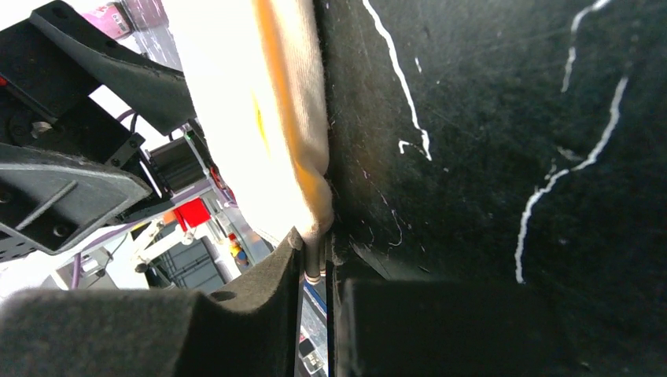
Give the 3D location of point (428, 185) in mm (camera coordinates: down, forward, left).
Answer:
(-1, 79, -22)

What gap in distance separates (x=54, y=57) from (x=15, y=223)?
0.356 ft

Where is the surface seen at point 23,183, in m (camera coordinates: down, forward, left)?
(-0.004, 0.169, 0.156)

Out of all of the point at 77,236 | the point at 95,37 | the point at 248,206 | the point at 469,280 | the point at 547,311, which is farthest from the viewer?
the point at 95,37

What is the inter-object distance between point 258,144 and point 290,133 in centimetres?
3.0

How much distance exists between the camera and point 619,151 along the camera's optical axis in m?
0.042

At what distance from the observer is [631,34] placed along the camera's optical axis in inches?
1.39

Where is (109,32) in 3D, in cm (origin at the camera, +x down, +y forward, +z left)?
(-22.3, 47.0, 31.3)

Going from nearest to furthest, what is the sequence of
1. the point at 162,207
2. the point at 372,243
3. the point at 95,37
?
1. the point at 372,243
2. the point at 95,37
3. the point at 162,207

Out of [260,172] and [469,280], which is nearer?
[469,280]

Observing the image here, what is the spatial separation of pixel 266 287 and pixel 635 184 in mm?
69

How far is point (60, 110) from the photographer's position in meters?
0.208

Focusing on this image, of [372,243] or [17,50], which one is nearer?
[372,243]

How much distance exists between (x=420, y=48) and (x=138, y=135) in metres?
0.252

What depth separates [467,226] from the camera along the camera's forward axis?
74 mm

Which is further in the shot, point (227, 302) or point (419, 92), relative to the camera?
point (419, 92)

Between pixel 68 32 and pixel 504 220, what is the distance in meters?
0.262

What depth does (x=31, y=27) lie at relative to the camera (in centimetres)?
20.6

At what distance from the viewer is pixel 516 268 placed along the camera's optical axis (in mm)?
67

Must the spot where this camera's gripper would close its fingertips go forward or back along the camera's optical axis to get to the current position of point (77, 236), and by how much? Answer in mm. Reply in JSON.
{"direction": "forward", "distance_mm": 38}

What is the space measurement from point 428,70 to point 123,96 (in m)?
0.233

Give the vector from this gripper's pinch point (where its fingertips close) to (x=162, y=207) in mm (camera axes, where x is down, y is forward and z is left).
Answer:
(2, 276, 207)

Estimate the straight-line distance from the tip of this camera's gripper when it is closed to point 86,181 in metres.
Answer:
0.113

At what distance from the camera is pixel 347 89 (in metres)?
0.088

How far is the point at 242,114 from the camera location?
12.3 centimetres

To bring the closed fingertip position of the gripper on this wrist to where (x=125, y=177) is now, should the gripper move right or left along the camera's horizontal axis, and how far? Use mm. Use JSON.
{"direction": "left", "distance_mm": 88}

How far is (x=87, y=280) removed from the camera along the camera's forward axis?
909 millimetres
